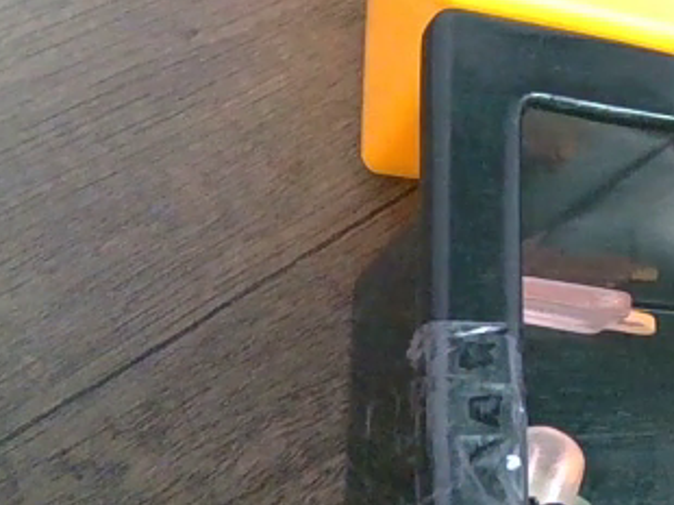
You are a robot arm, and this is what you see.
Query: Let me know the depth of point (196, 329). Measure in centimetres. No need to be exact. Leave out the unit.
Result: 15
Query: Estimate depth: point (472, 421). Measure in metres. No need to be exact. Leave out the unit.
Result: 0.08
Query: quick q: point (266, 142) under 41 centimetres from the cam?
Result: Yes.
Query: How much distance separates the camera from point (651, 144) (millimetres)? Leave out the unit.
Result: 96
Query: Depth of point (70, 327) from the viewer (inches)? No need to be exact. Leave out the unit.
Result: 6
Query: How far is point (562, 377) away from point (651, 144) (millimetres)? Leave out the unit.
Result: 73
